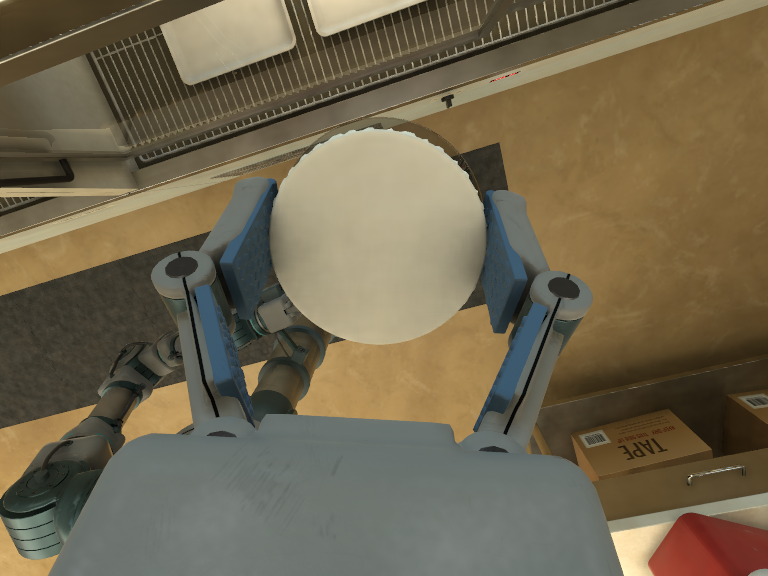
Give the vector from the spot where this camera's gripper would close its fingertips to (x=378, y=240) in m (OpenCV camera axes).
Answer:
(0.000, 0.005, -0.007)

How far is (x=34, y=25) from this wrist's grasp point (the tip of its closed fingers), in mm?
378

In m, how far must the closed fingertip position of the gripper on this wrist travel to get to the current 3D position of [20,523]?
0.683

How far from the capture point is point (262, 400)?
0.758 m

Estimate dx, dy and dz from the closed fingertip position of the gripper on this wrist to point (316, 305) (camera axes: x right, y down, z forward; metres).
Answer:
(-0.022, 0.027, 0.001)

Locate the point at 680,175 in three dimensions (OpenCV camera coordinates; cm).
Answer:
(126.2, -47.9, 164.1)

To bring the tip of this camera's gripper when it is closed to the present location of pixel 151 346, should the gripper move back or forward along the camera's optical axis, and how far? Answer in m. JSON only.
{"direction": "forward", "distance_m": 0.685}

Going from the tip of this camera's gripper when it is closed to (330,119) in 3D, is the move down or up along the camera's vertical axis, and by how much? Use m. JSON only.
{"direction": "up", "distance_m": 0.404}

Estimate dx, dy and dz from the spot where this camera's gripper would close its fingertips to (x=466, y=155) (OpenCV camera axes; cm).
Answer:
(35.3, -54.3, 150.7)

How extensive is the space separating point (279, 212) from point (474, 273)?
6.8 centimetres

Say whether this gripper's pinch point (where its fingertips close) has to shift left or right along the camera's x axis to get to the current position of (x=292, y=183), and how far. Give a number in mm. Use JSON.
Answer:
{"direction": "left", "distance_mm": 27}

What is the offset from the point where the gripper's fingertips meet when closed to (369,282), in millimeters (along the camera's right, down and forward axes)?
(-3, 19, -3)

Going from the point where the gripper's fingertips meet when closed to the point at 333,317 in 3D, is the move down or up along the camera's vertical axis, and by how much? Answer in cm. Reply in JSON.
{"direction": "down", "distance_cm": 3.2}

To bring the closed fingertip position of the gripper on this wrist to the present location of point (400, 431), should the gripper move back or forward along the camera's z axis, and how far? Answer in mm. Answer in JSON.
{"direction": "back", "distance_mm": 72}

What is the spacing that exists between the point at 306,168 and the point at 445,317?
68 mm

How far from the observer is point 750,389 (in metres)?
1.698

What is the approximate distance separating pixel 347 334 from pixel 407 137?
0.227ft

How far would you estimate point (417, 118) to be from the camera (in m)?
1.512

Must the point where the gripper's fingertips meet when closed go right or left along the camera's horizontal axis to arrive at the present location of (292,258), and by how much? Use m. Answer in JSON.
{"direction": "left", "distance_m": 0.029}

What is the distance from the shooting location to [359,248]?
12.8 centimetres
